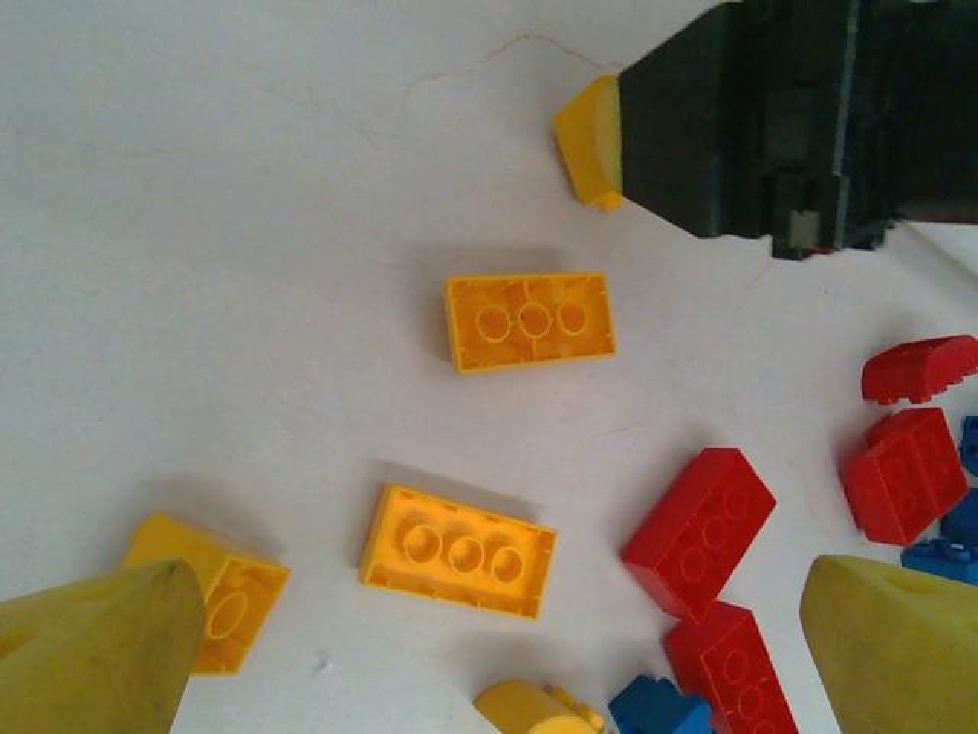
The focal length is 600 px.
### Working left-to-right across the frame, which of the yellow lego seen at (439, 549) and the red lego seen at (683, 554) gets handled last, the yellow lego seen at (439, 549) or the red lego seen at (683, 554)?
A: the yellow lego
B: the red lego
B

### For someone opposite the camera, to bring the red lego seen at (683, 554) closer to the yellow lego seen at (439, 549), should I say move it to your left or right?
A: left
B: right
B

